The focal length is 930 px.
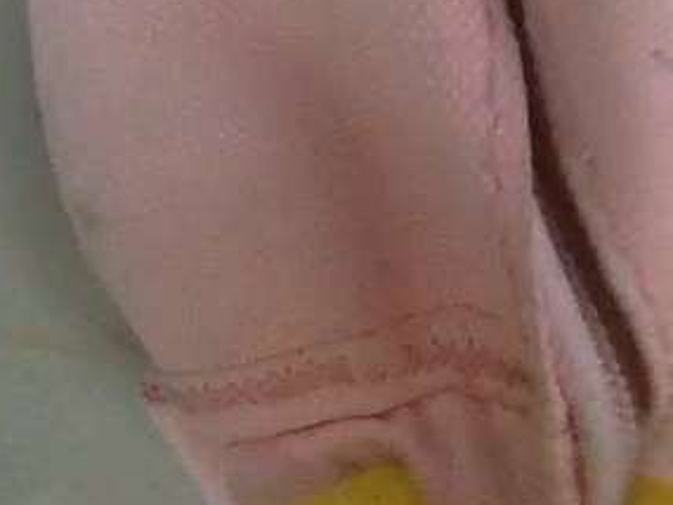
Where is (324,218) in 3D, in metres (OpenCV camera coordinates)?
(-0.001, -0.003, 0.090)

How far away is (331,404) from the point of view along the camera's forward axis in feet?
0.306

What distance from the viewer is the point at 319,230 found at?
0.298 ft

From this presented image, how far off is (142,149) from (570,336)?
4.4cm

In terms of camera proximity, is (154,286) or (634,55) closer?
(634,55)

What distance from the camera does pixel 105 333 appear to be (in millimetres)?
109

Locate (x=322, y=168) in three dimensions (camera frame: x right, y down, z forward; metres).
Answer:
(-0.001, -0.008, 0.089)

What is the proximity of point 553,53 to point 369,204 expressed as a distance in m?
0.022

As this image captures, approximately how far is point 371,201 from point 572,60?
2.3cm

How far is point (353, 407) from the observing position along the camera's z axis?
92 millimetres

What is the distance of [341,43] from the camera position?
0.084 meters

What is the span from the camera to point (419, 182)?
84mm

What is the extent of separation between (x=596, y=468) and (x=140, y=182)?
0.051 m

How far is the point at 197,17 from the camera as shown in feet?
0.290

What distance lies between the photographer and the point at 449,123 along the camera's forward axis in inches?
3.12

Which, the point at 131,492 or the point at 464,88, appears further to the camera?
the point at 131,492

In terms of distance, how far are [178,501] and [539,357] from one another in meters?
0.055

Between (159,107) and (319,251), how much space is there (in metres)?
0.020

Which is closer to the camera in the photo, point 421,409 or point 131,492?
point 421,409

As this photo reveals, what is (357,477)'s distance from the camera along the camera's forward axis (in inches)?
3.66

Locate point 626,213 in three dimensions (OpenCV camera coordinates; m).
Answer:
(0.026, -0.003, 0.080)
